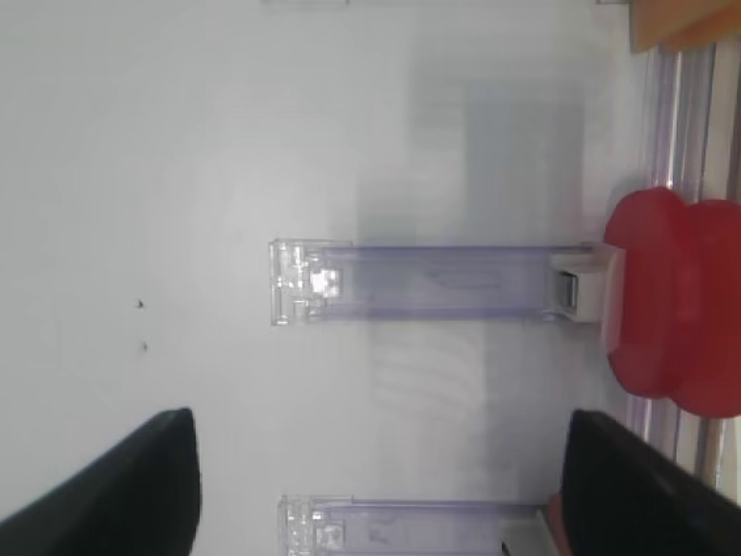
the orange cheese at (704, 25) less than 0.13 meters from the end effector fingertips no
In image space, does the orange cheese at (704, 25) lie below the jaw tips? No.
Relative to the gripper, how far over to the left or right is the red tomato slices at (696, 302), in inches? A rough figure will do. To be in line with the red tomato slices at (696, 302), the fingertips should slide 4 inches to the right.
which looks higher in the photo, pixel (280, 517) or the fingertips The fingertips are higher in the photo.
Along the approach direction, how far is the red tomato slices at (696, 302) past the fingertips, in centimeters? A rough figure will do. Counting only the direction the gripper points, the red tomato slices at (696, 302) is ahead of the jaw tips by 9 centimeters.
